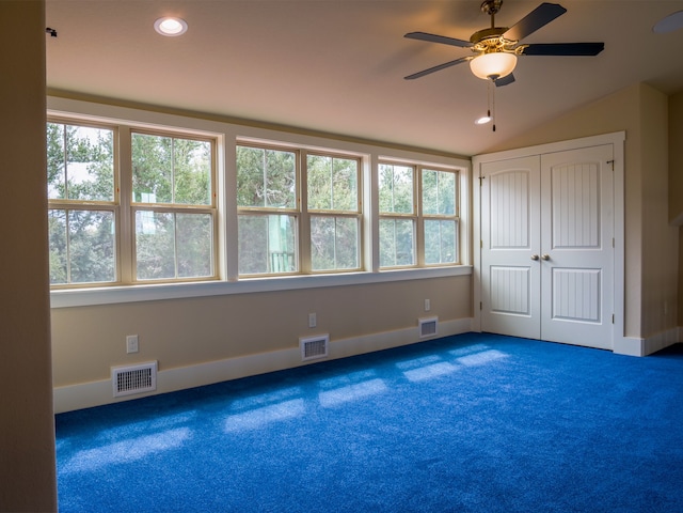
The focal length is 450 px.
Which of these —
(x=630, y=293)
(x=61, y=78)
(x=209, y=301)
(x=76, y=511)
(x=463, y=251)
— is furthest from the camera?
(x=463, y=251)

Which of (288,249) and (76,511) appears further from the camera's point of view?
(288,249)

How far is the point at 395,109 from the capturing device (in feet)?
13.6

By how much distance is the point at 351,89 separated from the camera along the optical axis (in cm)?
368

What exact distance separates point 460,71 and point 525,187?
201 centimetres

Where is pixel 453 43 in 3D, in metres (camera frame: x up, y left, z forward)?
(1.21, -0.63, 2.53)

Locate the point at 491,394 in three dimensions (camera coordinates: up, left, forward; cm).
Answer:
(-104, -113, 336)

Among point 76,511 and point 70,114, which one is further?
point 70,114

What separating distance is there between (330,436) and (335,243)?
7.46 feet

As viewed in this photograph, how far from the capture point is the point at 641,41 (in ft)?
11.8

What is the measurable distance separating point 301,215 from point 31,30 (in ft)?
10.5

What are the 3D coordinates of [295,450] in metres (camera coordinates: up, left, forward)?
(-1.08, 0.26, 2.49)

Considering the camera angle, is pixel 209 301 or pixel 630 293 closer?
pixel 209 301

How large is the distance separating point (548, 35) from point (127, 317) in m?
3.73

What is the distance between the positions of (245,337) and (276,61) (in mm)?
2236

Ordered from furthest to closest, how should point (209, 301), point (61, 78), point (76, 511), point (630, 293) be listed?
1. point (630, 293)
2. point (209, 301)
3. point (61, 78)
4. point (76, 511)

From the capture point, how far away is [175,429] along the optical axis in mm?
2781

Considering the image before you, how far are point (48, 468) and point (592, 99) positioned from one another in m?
5.21

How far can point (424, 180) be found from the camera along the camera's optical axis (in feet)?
17.7

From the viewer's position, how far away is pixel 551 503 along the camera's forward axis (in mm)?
1939

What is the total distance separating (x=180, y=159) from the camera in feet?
12.1

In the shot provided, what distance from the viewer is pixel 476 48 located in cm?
269

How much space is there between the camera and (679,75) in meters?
4.30
